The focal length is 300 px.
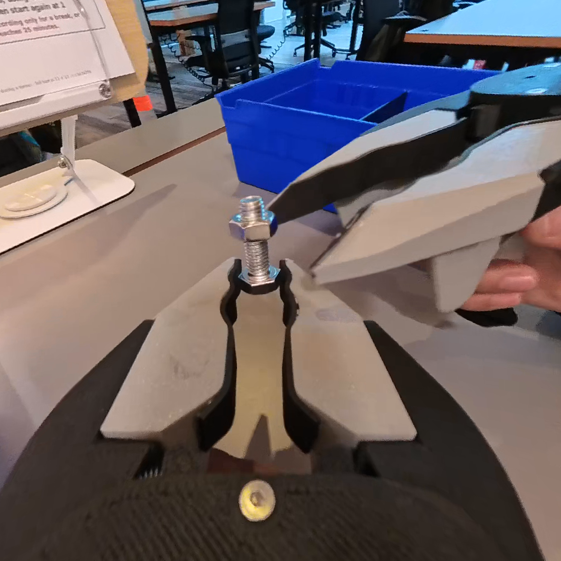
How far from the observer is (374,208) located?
92 mm

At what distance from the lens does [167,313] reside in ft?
0.31

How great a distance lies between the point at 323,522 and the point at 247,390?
0.16 metres

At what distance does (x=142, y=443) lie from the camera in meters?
0.06

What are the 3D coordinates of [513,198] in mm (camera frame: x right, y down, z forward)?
(62, -22, 88)

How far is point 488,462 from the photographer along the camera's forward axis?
0.199 feet

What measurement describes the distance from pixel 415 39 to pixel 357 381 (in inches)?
70.42

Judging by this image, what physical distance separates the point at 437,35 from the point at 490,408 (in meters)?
1.69

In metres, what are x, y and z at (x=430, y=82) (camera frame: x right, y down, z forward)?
(0.179, -0.240, 0.394)

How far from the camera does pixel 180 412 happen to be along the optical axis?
65 millimetres

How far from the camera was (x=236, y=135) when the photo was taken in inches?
14.07

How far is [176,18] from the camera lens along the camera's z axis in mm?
2210

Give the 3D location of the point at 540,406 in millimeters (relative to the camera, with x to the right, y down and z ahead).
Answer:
(156, 78, 194)

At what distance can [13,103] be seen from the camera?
258mm

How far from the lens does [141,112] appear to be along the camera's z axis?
1631 millimetres

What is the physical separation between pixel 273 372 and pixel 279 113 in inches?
9.67

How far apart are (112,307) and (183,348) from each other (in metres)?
0.21

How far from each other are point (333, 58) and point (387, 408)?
5.58 meters
